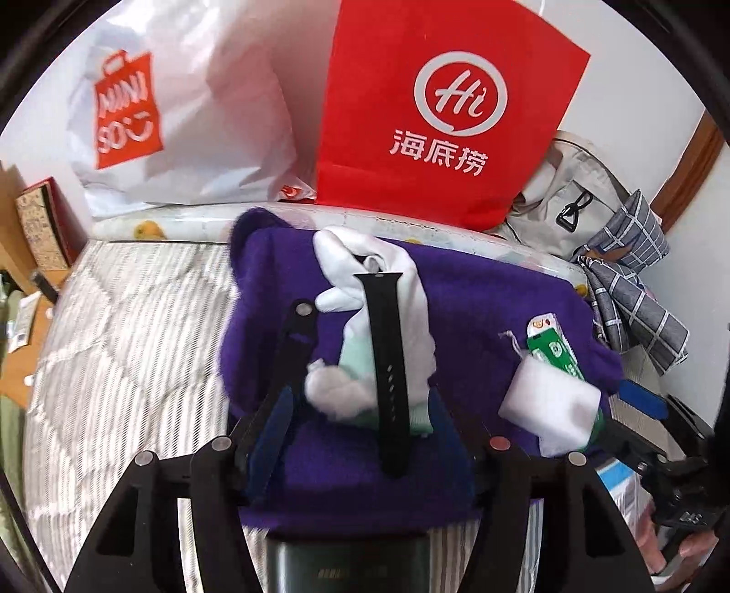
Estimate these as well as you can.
Q: How much distance separates the camera from pixel column 142, row 448 (cm)?
A: 13.8
Q: quick q: pixel column 513, row 348 under 44 cm from the cam?
A: Yes.
Q: closest to cam between pixel column 432, row 269 and pixel column 294, row 372?
A: pixel column 294, row 372
Q: Is the gap between the camera and pixel column 416, row 181 smaller than 60 cm?
A: Yes.
Q: Estimate the camera's range to pixel column 266, row 169. (in cm)
A: 22.6
Q: what is distance of pixel column 162, row 218 to the camera
(in cm)
A: 19.9
